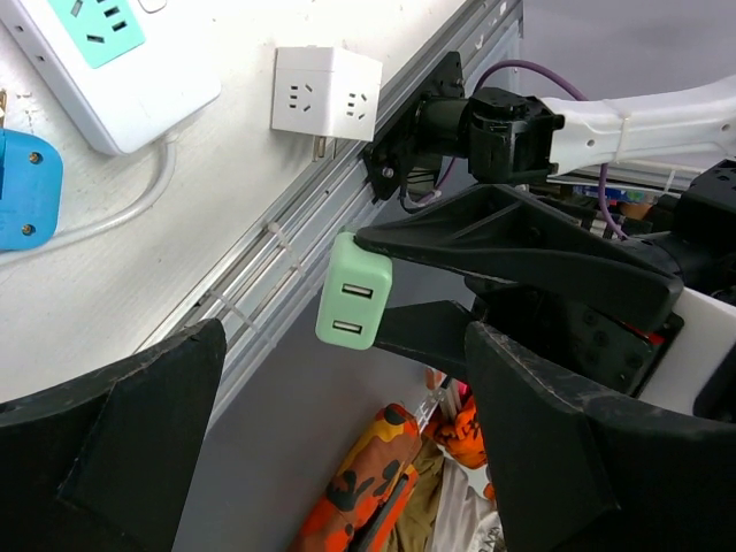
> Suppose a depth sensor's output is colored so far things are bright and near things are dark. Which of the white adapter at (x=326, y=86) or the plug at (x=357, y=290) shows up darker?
the plug
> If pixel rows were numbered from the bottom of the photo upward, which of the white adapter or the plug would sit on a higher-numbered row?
the white adapter
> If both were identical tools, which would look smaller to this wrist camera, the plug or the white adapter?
the white adapter
